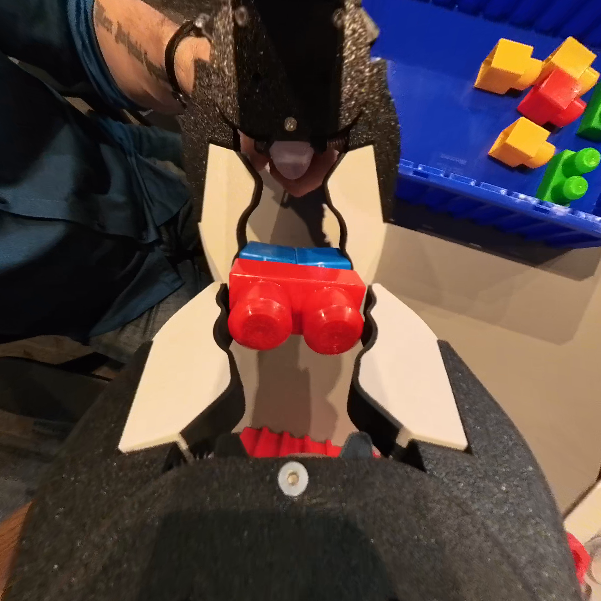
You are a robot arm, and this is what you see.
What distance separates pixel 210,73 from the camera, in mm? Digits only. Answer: 114
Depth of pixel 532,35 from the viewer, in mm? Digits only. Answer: 315
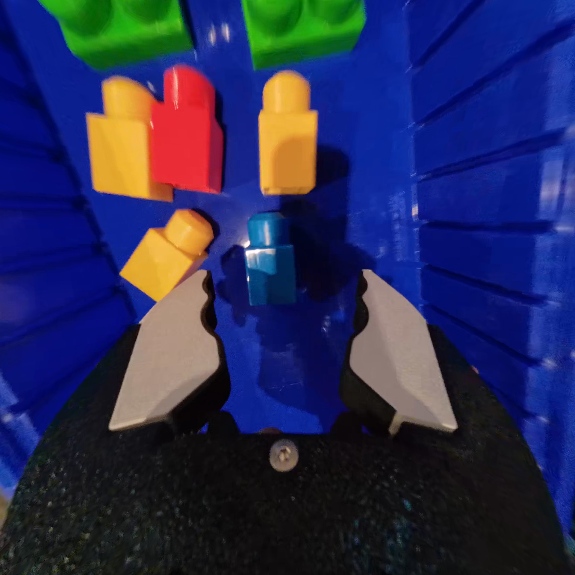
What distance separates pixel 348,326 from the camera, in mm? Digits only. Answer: 205
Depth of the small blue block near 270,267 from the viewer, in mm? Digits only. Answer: 152
